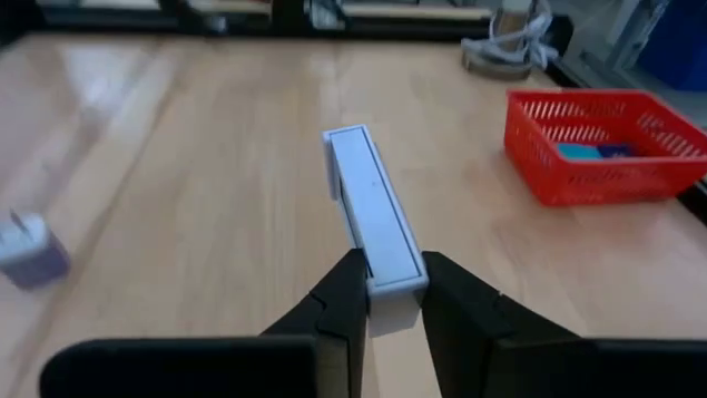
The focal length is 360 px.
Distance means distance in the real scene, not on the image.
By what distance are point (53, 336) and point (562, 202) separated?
1.230ft

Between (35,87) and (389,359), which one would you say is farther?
(35,87)

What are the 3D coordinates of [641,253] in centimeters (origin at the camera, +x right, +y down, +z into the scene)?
(22.6, 4.3, 27.8)

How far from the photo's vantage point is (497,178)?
0.333 m

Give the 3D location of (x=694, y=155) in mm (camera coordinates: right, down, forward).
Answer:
(292, -37, 306)

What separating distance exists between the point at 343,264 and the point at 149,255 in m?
0.209

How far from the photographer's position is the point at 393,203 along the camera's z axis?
0.323ft

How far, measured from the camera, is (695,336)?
0.229 m

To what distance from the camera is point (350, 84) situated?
17.79 inches

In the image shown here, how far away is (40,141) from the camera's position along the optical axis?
1.089 feet

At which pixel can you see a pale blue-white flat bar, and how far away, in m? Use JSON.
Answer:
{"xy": [371, 216], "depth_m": 0.095}

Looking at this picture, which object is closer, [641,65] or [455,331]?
[455,331]

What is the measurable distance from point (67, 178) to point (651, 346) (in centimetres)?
37.7

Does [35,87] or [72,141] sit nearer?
[72,141]

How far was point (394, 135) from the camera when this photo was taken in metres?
0.375

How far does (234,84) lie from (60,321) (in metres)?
0.307

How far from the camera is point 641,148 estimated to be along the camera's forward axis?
351 millimetres

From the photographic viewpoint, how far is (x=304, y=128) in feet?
1.224
